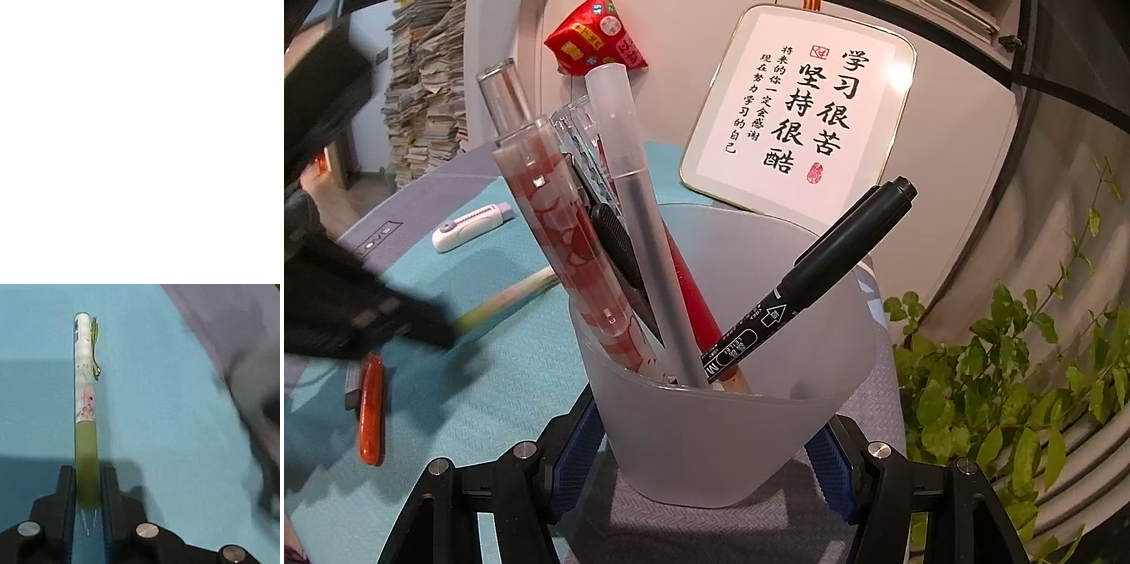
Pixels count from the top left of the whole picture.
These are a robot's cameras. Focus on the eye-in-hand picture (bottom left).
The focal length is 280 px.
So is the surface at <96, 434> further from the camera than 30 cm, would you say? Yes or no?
no
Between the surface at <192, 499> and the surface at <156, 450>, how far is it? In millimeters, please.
34
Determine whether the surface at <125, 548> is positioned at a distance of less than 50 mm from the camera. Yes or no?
no
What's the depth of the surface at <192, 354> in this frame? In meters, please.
0.187
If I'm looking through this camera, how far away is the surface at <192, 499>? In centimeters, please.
15.1
